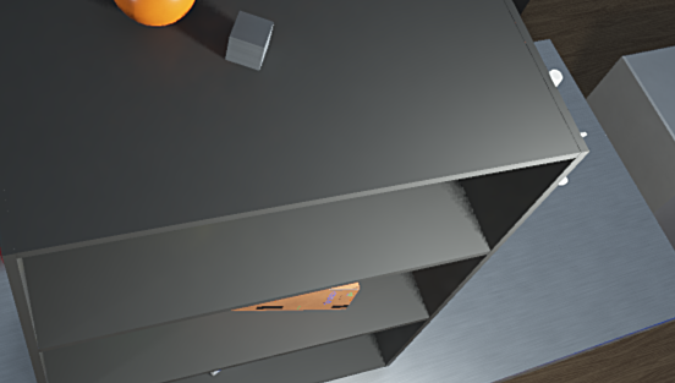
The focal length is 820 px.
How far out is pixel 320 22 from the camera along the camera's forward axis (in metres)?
0.753

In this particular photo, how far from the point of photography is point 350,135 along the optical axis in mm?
697

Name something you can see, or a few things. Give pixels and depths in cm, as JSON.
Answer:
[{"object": "block", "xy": [248, 40], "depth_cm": 68.3}]

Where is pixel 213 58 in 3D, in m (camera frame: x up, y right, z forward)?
(0.114, -0.107, 0.704)

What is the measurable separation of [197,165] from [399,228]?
325 mm

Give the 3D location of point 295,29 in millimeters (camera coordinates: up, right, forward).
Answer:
(145, -38, 741)

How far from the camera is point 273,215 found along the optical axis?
880 millimetres

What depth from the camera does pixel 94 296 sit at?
31.04 inches

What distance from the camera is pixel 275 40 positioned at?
2.393 ft

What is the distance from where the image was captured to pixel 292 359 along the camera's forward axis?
1.242 meters

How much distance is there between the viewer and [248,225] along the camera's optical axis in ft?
2.845

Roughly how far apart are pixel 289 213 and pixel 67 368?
33.0cm

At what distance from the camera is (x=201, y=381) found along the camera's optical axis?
46.92 inches
